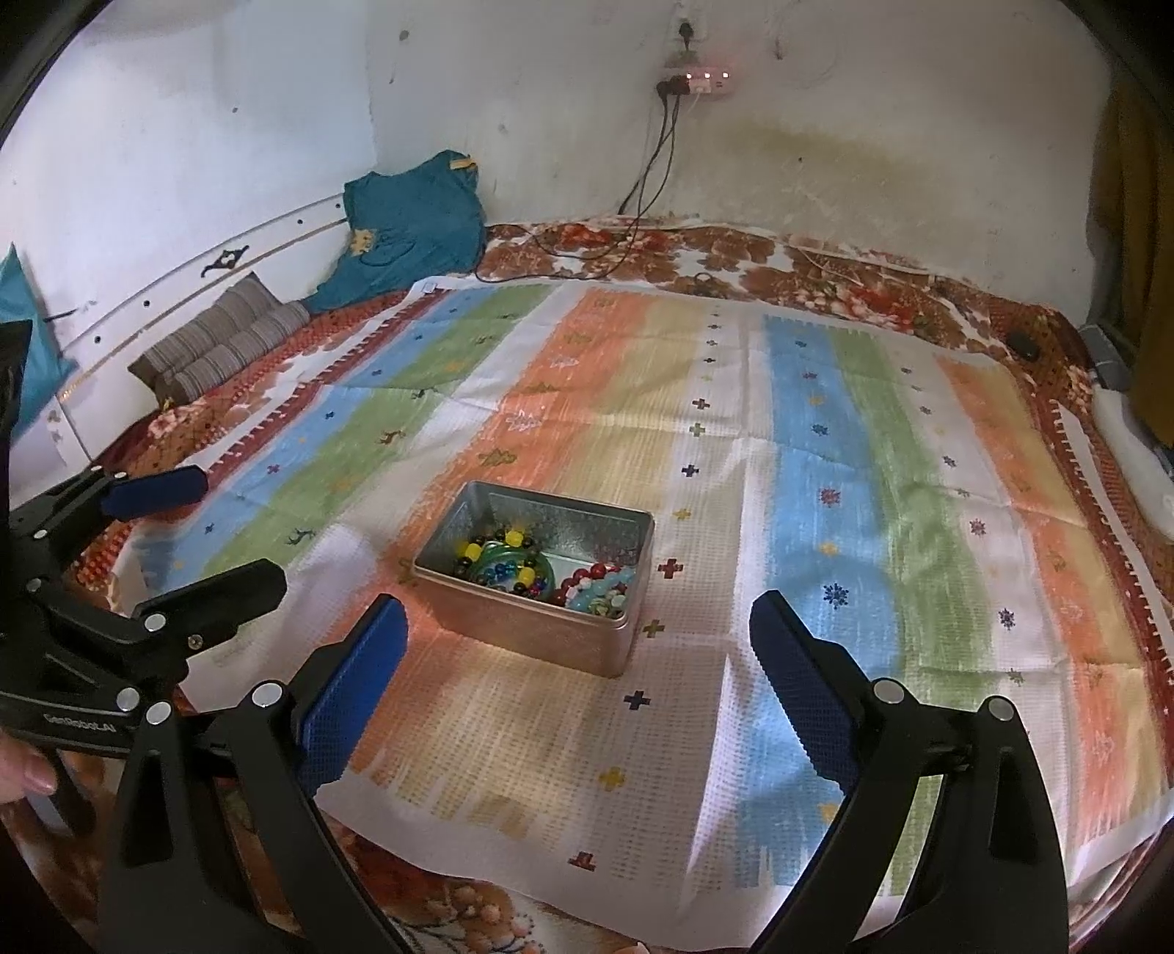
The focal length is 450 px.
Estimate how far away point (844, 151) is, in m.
0.679
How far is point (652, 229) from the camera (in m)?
0.957
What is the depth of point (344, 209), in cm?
99.8
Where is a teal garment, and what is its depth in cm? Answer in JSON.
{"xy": [417, 223], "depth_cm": 94.0}
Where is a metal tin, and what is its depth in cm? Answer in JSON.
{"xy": [572, 531], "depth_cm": 33.0}
